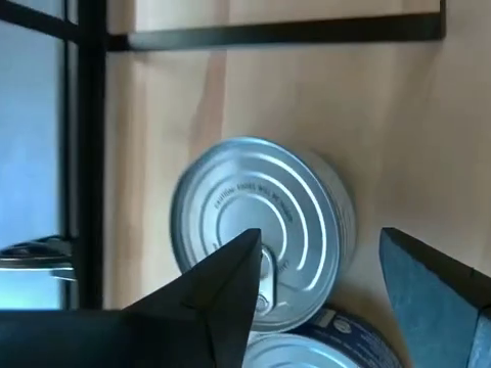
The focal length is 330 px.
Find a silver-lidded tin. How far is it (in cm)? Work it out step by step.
Pixel: (266, 188)
Edges: (192, 164), (332, 283)
Size in pixels = √((332 − 192)² + (283 − 164)²) = 184 px
Actual size ≈ 8.0 cm
Depth = focal length × actual size ÷ size in pixels = 330 × 8.0 ÷ 184 = 14.3 cm
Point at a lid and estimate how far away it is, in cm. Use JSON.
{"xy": [282, 349], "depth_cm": 14.3}
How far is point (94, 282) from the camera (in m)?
0.236
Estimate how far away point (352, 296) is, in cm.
16.1
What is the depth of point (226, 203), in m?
0.147
